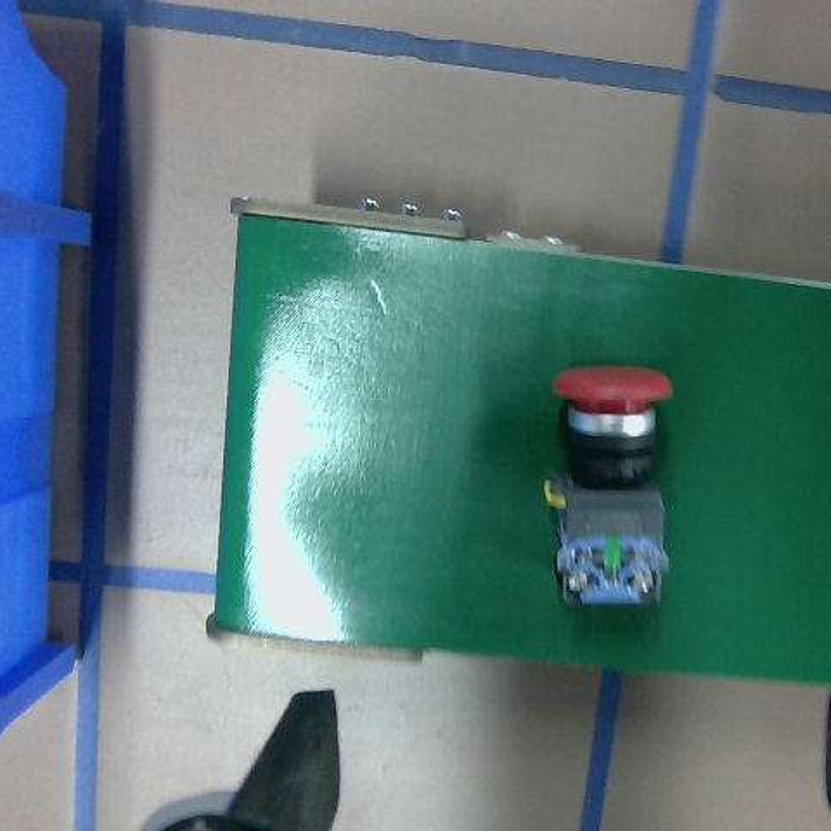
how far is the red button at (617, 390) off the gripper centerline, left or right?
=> 1.9 cm to the right.
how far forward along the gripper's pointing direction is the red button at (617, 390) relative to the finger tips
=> 12.5 cm.
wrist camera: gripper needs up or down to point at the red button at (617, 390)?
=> Up.
